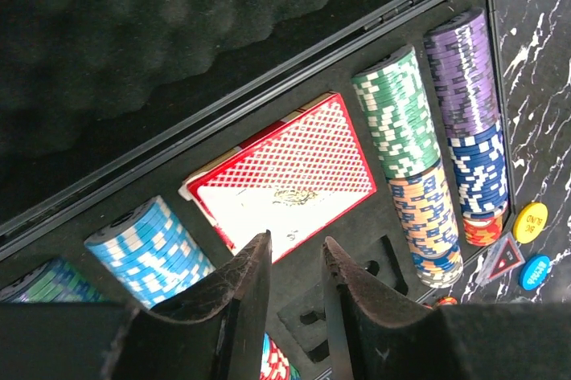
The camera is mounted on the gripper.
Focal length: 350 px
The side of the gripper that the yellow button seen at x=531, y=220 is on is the right.
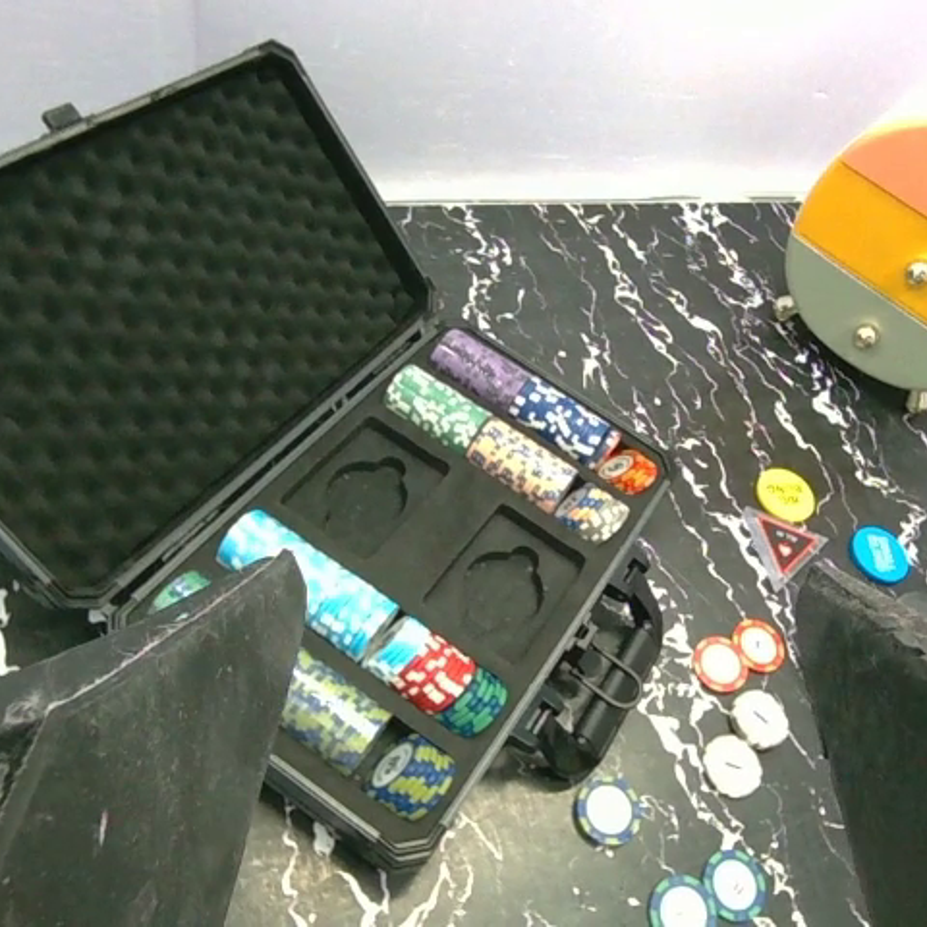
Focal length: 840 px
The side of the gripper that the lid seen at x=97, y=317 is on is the left.
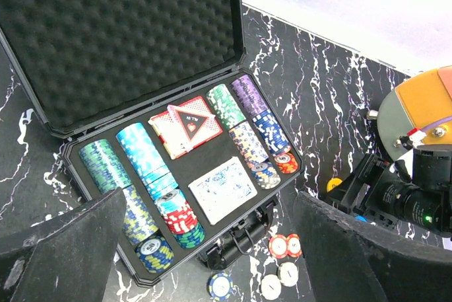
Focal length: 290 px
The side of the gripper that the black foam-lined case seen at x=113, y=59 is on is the left.
